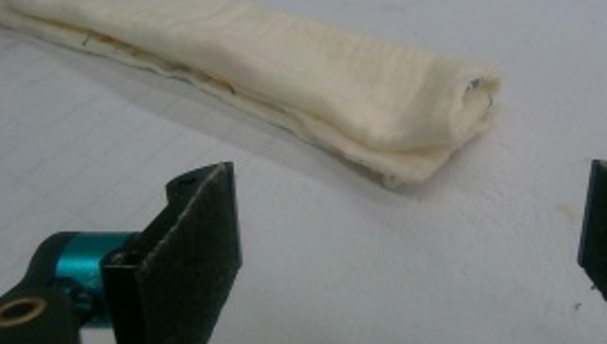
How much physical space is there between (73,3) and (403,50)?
0.622ft

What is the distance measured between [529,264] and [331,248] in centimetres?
7.1

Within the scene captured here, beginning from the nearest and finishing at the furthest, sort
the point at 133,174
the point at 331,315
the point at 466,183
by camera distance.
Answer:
the point at 331,315, the point at 466,183, the point at 133,174

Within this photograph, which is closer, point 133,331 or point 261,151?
point 133,331

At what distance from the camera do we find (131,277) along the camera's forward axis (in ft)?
0.23

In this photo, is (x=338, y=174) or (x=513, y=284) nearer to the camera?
(x=513, y=284)

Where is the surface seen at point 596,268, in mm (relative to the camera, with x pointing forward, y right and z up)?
(93, 59, -20)

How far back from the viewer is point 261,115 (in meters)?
0.23

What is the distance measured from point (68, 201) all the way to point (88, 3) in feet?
0.44

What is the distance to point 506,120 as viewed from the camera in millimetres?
220

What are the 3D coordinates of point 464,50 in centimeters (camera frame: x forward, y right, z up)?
(26.5, 9.0, 6.8)

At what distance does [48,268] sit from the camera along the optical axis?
0.08 metres

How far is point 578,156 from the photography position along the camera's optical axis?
200mm

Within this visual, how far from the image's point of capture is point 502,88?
0.24 meters

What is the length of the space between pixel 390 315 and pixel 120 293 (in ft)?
0.35

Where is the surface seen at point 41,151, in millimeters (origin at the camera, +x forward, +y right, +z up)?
(233, -116, 9)

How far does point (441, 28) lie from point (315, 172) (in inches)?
5.42

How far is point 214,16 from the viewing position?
0.889ft

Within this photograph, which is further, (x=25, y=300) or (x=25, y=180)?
(x=25, y=180)

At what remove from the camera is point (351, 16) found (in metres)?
0.30

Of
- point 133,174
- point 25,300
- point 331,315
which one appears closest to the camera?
point 25,300

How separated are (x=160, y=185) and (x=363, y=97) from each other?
0.09m

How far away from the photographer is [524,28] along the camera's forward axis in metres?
0.28
